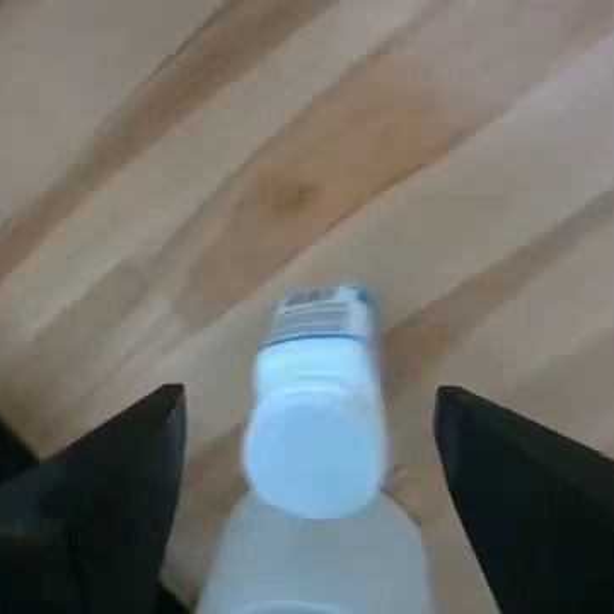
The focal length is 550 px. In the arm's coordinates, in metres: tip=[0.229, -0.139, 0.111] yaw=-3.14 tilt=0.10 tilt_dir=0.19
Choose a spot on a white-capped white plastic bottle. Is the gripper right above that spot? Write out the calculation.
White-capped white plastic bottle: at (316, 418)
Spot straight below the gripper: (318, 255)
Gap right in the picture ≈ 0.001 m
Gap up in the picture ≈ -0.026 m
Picture right, in the arm's axes = (cos(yaw), sin(yaw)) = (cos(-3.14), sin(-3.14)) = (-1.000, -0.002)
Picture up, in the arm's axes = (-sin(yaw), cos(yaw)) = (0.002, -1.000)
Move = gap right * picture right + gap up * picture up = 0.001 * (-1.000, -0.002) + (-0.026) * (0.002, -1.000) = (-0.001, 0.026) m
New position = tip + move = (0.229, -0.139) + (-0.001, 0.026) = (0.228, -0.113) m
Length of the move = sqrt((-0.001)^2 + 0.026^2) = 0.026 m
Lined up (within 0.02 m)? 0.026 >= 0.02, so no
